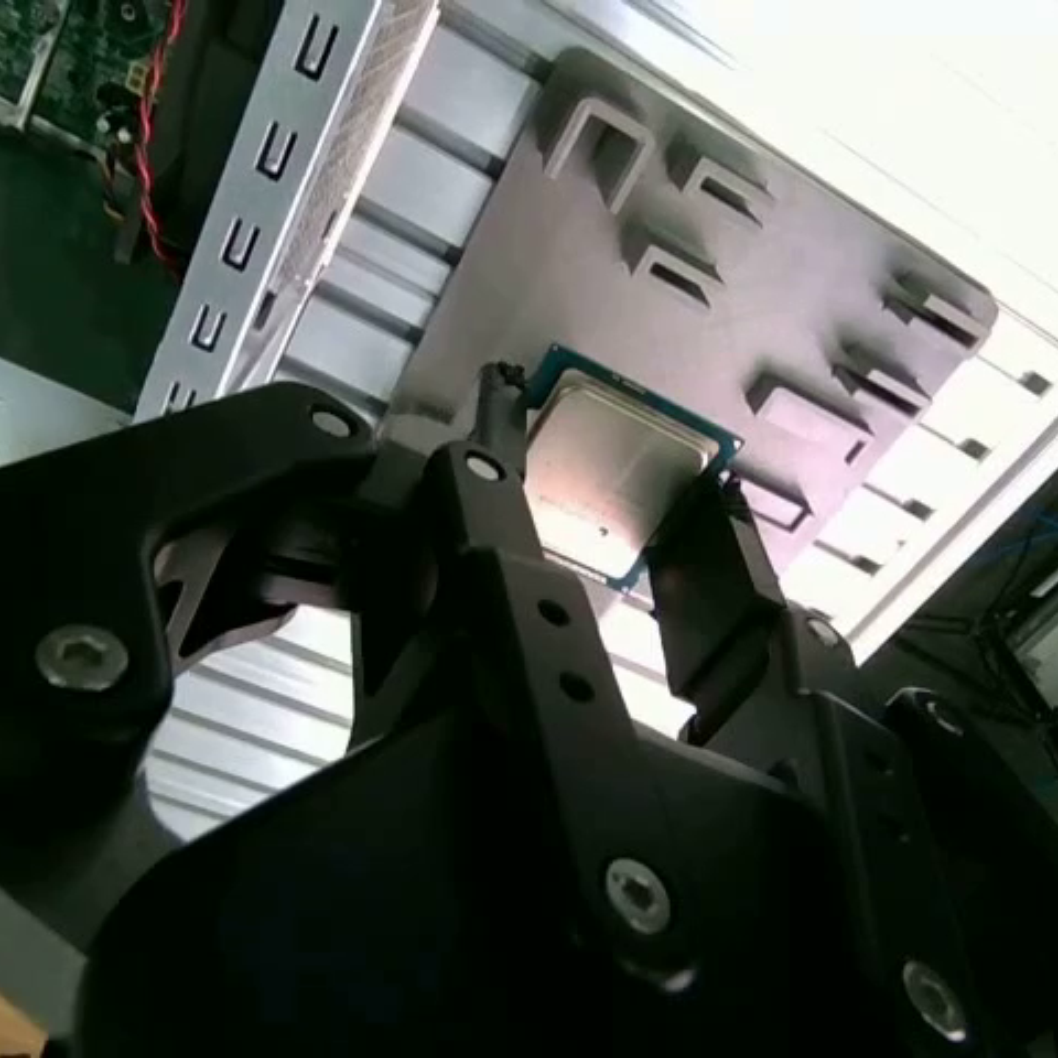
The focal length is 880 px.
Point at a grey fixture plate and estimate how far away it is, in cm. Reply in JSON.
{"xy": [646, 241], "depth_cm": 34.4}
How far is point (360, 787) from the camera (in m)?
0.071
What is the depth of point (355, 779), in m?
0.071
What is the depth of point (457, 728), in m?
0.081
